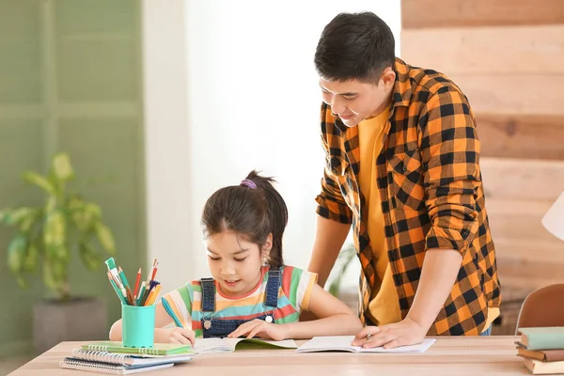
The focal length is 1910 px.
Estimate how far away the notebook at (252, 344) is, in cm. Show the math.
Edge pixels: (193, 346), (298, 346)
Real size across the view ≈ 23.8 cm
Apparent size = 298 - 193 = 105 px
Distance from the camera = focal length × real size / apparent size = 1910 × 23.8 / 105 = 432.9 cm
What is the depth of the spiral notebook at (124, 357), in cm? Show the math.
Edge pixels: (71, 354), (188, 361)
Real size across the view ≈ 25.1 cm
Apparent size = √((188 - 71)² + (361 - 354)²) = 117 px
Distance from the camera = focal length × real size / apparent size = 1910 × 25.1 / 117 = 409.8 cm
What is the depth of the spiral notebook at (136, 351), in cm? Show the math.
Edge pixels: (81, 346), (191, 351)
Real size across the view ≈ 23.9 cm
Apparent size = √((191 - 81)² + (351 - 346)²) = 110 px
Distance from the camera = focal length × real size / apparent size = 1910 × 23.9 / 110 = 415.0 cm
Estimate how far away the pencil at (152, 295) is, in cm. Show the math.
Edge pixels: (158, 284), (148, 306)
Real size across the view ≈ 5.2 cm
Apparent size = √((158 - 148)² + (306 - 284)²) = 24 px
Distance from the camera = focal length × real size / apparent size = 1910 × 5.2 / 24 = 413.8 cm
